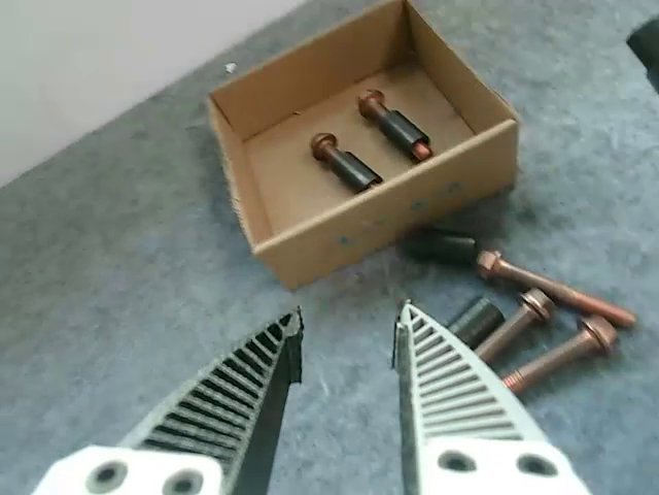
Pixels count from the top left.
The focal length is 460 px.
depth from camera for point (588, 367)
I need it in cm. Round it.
21
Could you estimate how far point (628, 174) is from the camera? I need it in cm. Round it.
26
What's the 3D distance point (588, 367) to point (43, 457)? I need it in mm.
312
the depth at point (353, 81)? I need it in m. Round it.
0.36
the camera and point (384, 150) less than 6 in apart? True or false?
False.
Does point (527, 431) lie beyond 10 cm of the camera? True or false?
False.
